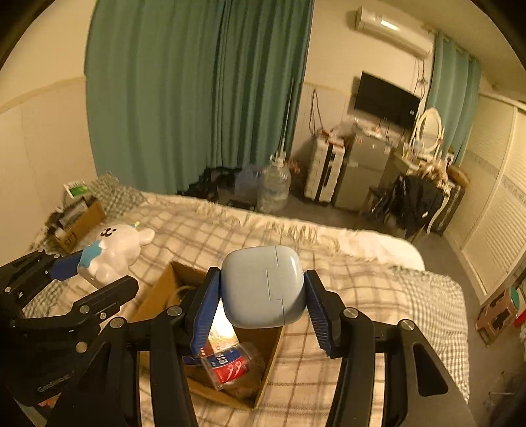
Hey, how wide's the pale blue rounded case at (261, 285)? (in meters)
Probably around 0.046 m.
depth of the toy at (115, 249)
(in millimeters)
Approximately 115 mm.
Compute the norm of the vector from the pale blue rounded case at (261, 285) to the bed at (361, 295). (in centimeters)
Approximately 34.6 cm.
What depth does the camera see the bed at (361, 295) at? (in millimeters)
It's roughly 358 mm from the lens.
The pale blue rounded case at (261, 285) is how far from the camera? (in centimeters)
Its depth is about 10.4 cm.
